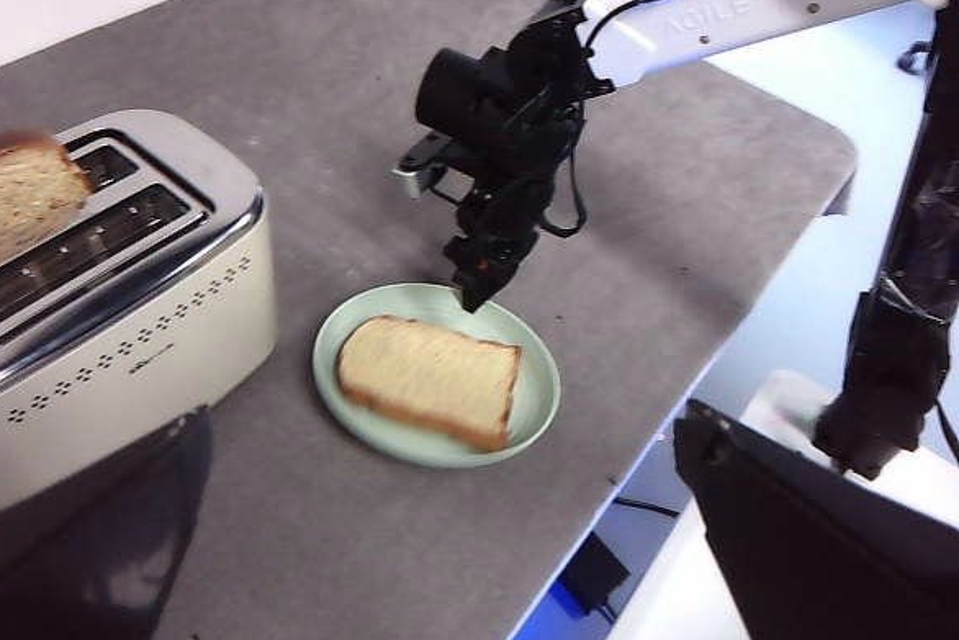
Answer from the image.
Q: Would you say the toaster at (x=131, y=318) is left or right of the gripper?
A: That's left.
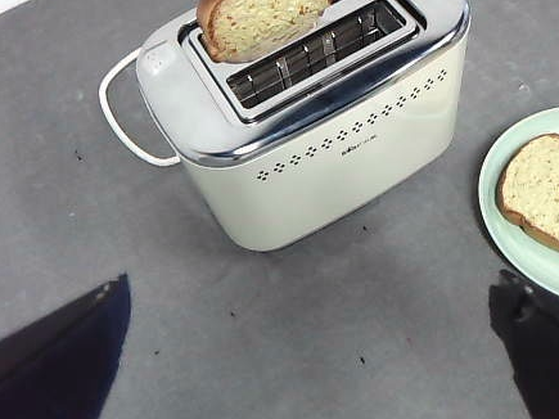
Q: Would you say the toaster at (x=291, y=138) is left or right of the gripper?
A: That's left.
